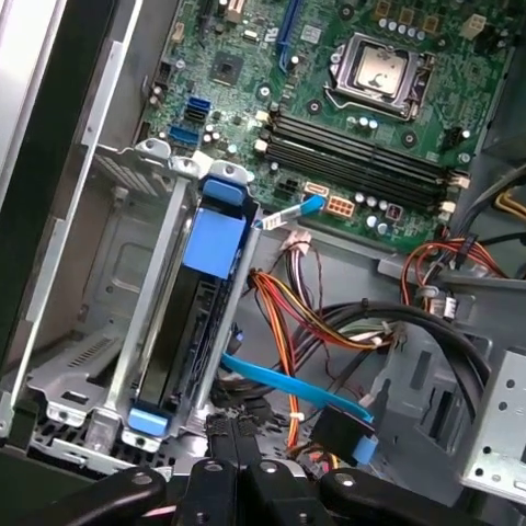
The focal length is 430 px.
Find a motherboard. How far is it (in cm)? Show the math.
Pixel: (356, 103)
Opposite edges: (170, 33), (481, 136)
Size in pixels = sqrt((481 - 170)^2 + (136 - 33)^2) = 328 px
Real size: about 24.8 cm
Distance = focal length * real size / size in pixels = 430 * 24.8 / 328 = 32.5 cm
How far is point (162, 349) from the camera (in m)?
0.195
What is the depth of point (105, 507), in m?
0.096
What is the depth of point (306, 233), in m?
0.330
